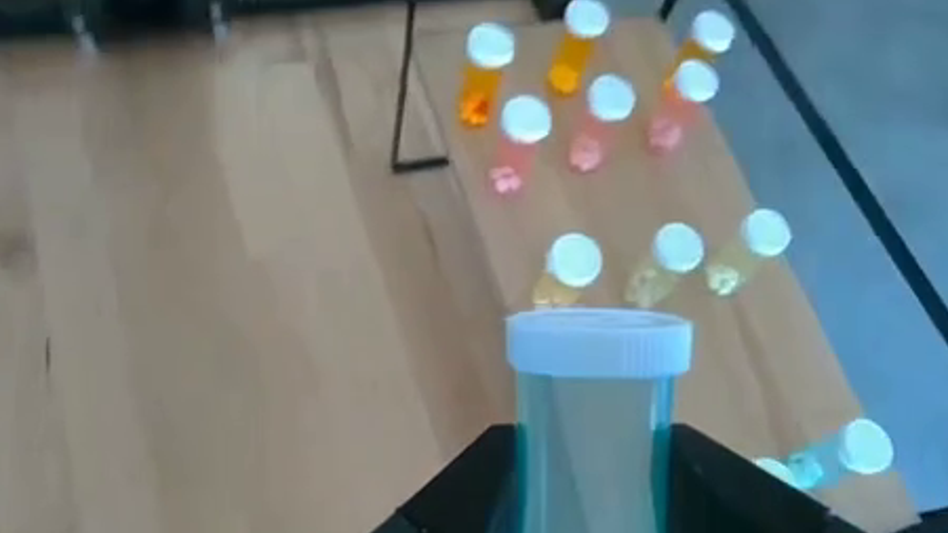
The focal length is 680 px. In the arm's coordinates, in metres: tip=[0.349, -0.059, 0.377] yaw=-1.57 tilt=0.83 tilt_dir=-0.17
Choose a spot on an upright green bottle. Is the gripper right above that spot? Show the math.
Upright green bottle: at (601, 462)
Where the gripper would land: (579, 455)
Offset right in the picture ~ -0.001 m
Offset up in the picture ~ -0.005 m
Picture right, in the arm's axes = (cos(yaw), sin(yaw)) = (cos(-1.57), sin(-1.57)) = (0.001, -1.000)
Picture up, in the arm's axes = (-sin(yaw), cos(yaw)) = (1.000, 0.001)
Move = offset right * picture right + offset up * picture up = -0.001 * (0.001, -1.000) + (-0.005) * (1.000, 0.001) = (-0.005, 0.001) m
Target = tip + move = (0.349, -0.059) + (-0.005, 0.001) = (0.344, -0.058) m
Length of the move = sqrt((-0.005)**2 + 0.001**2) = 0.005 m
Lined up (within 0.02 m)? 0.005 < 0.02, so yes
